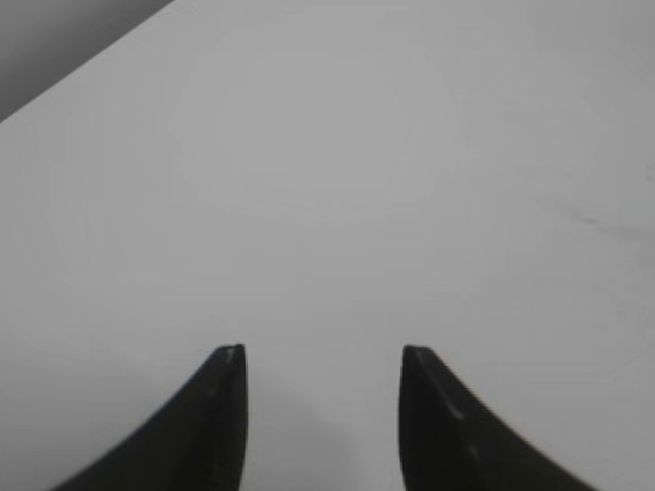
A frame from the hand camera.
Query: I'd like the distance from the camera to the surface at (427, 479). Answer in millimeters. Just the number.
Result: 97
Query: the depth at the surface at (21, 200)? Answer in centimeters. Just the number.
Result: 23.4
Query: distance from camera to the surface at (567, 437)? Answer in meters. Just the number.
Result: 0.192
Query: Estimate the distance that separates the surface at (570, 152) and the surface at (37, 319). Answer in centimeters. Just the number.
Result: 23.5
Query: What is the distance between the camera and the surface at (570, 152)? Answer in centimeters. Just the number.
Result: 26.6
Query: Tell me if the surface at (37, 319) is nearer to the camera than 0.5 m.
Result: yes
